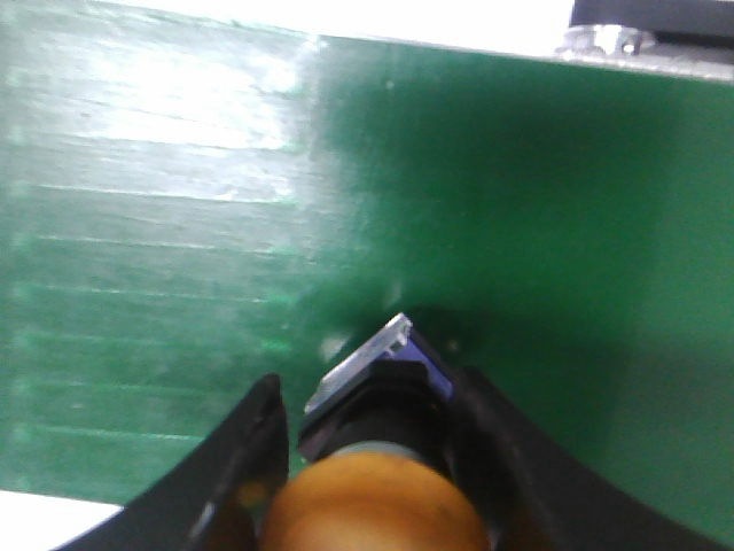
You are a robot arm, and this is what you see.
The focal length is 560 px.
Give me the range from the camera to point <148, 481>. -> Point <148, 481> lies at roughly 0.179 m from the camera.
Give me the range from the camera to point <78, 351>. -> Point <78, 351> lies at roughly 0.170 m from the camera.
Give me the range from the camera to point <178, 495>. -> Point <178, 495> lies at roughly 0.073 m from the camera.
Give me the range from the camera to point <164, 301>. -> Point <164, 301> lies at roughly 0.166 m from the camera.
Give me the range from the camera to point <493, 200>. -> Point <493, 200> lies at roughly 0.159 m from the camera.
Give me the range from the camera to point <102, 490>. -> Point <102, 490> lies at roughly 0.180 m from the camera.
